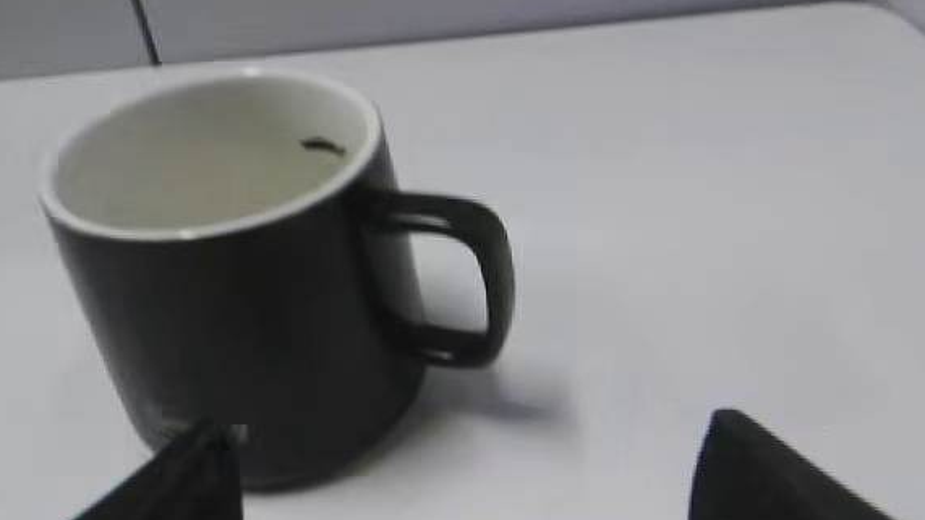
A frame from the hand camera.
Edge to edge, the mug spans 3.6in.
